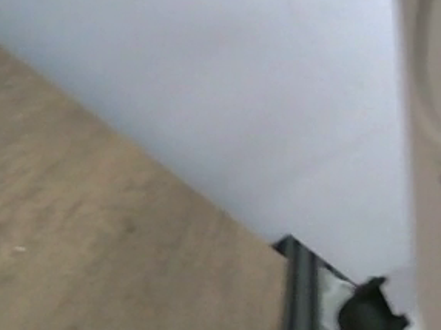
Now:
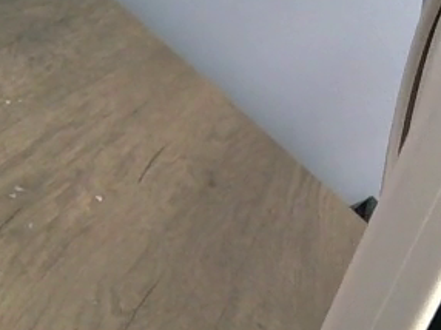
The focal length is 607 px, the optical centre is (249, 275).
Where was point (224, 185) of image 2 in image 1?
[143, 231]
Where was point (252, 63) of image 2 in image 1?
[164, 118]
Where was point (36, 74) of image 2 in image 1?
out of view
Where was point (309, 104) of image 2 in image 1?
[221, 152]
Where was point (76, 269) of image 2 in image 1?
out of view
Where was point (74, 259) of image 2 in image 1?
out of view
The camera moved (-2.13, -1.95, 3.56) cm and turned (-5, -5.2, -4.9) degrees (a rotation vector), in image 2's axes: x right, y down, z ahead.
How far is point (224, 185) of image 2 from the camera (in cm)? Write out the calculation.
In image 1: (143, 231)
Lens distortion: small
With the camera's turn undone = (143, 231) rotated by (5, 5.2, 4.9) degrees = (205, 172)
Shift in x = 205 - 224 = -19 px
Pixels from centre = 205 - 249 = -44 px
Depth = (focal length * move right - pixels from centre * move ahead) / shift = (607 * (-2.13) - (-44) * 3.56) / (-19) = (-1292.91 - (-156.64)) / (-19) = -1136.27 / (-19) = 59.8 cm
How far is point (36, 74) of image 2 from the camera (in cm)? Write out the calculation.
In image 1: out of view, so can't triangulate
Depth by eye: about 49.8 cm
